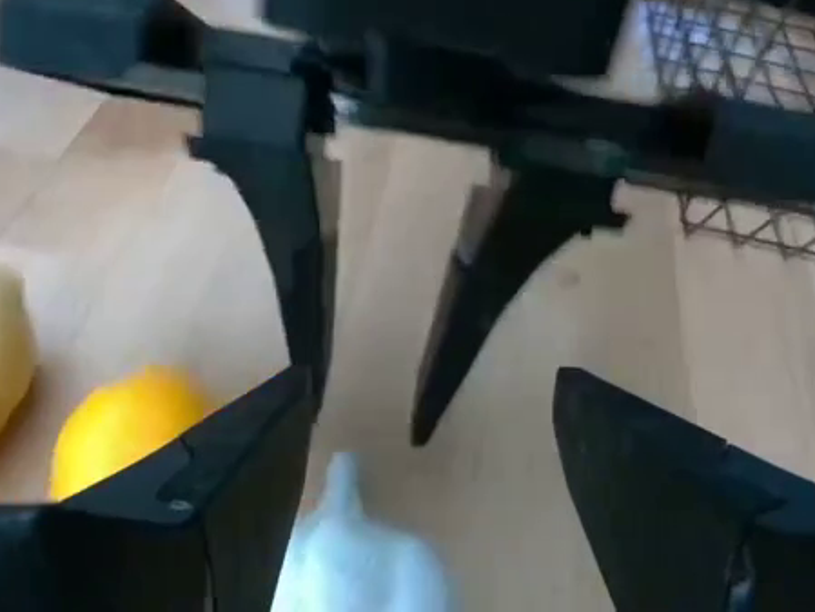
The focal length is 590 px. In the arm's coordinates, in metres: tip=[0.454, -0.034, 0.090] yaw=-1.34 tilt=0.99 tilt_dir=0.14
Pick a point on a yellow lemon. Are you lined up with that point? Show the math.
Yellow lemon: pixel (133, 414)
Where the gripper would land, going straight down: (376, 528)
Offset right in the picture: about -0.070 m
Offset up in the picture: about 0.017 m
Picture right, in the arm's axes = (cos(yaw), sin(yaw)) = (cos(-1.34), sin(-1.34)) = (0.229, -0.973)
Picture up, in the arm's axes = (-sin(yaw), cos(yaw)) = (0.973, 0.229)
Move = offset right * picture right + offset up * picture up = -0.070 * (0.229, -0.973) + 0.017 * (0.973, 0.229) = (0.001, 0.072) m
New position = tip + move = (0.454, -0.034) + (0.001, 0.072) = (0.455, 0.038) m
Length of the move = sqrt(0.001^2 + 0.072^2) = 0.072 m
Lined up (within 0.02 m)? 0.072 >= 0.02, so no
